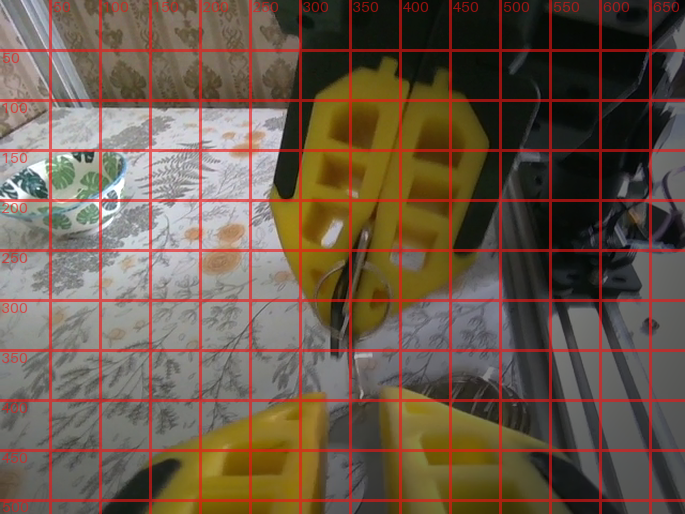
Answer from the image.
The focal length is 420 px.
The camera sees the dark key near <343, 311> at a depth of 10.2 centimetres.
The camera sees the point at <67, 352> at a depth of 32.1 centimetres.
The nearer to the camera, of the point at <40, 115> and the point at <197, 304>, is the point at <197, 304>.
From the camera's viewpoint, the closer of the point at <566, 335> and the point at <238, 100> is the point at <566, 335>.
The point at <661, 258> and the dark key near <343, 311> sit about 38.2 centimetres from each other.
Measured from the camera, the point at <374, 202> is 9.5 centimetres away.
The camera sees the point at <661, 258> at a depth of 36.3 centimetres.
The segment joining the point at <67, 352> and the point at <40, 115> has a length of 58.1 centimetres.
